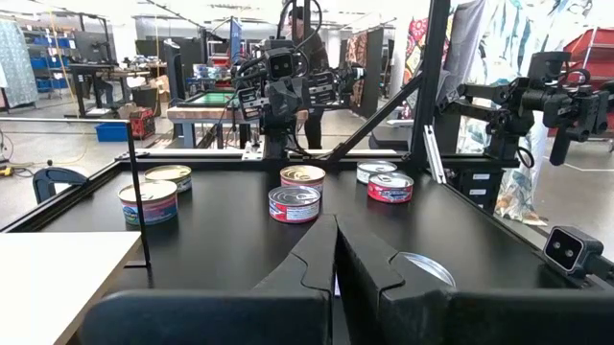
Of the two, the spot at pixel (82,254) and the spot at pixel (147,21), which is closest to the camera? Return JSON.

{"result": "spot at pixel (82,254)"}

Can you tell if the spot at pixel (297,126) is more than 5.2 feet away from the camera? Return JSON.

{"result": false}

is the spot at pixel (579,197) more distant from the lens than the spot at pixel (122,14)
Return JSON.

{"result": false}

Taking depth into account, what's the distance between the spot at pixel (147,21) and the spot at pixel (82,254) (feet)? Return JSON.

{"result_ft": 14.3}

